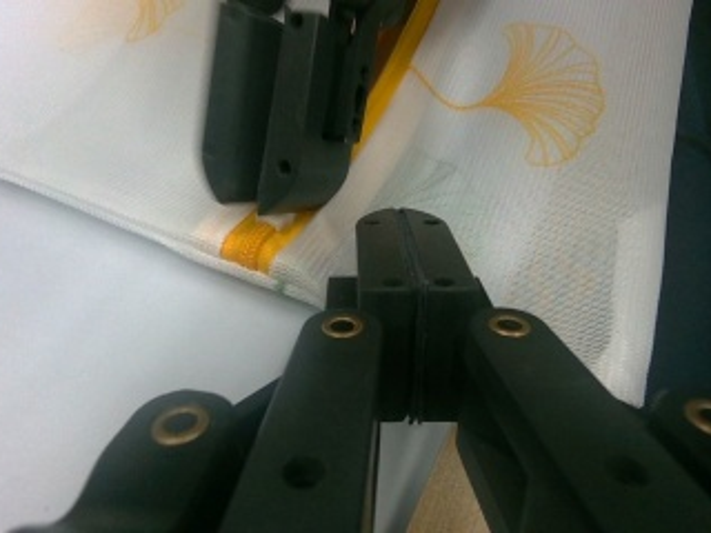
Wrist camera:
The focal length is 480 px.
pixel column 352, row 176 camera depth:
13 cm
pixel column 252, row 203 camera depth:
12 cm
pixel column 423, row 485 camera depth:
9 cm
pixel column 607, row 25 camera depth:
15 cm
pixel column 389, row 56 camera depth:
14 cm
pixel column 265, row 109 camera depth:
10 cm
